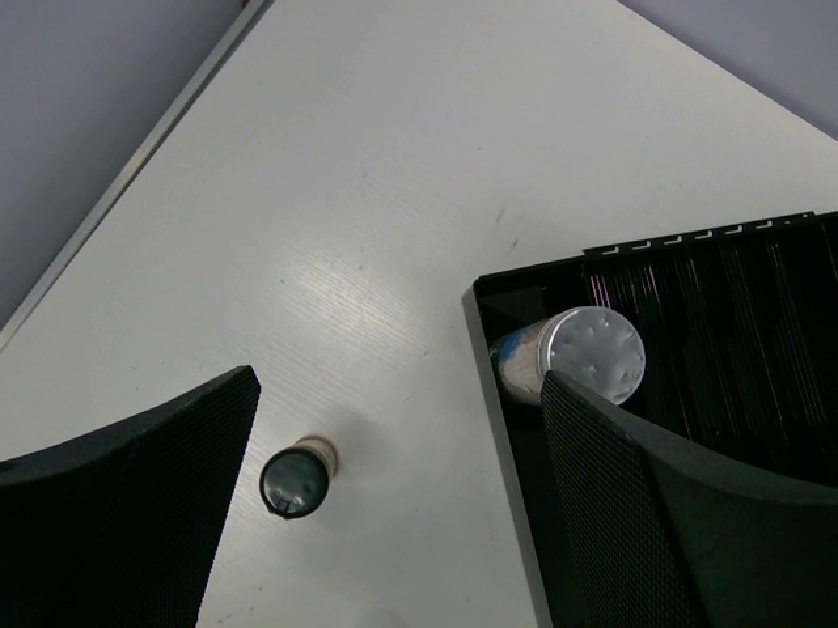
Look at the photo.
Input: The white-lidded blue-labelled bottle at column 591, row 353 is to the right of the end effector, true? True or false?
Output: True.
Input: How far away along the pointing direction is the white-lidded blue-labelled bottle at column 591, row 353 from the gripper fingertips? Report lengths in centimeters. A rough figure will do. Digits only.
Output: 8
